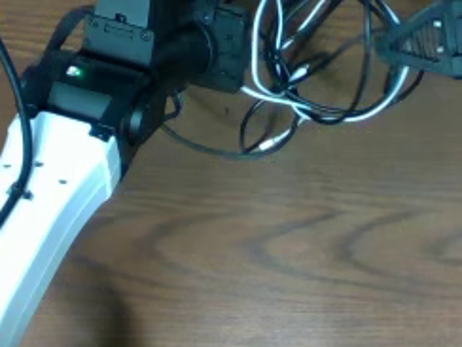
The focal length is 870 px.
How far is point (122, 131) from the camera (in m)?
0.54
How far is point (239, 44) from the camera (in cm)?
68.8
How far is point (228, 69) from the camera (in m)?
0.70
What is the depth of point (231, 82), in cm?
70.1
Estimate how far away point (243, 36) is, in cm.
68.5
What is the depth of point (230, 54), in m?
0.69
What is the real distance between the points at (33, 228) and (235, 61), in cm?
26.2
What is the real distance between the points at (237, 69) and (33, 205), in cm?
25.1
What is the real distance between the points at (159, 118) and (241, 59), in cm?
12.0
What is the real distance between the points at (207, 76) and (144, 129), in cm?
15.4
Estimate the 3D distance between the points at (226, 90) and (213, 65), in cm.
2.3
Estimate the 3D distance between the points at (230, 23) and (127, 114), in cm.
17.0
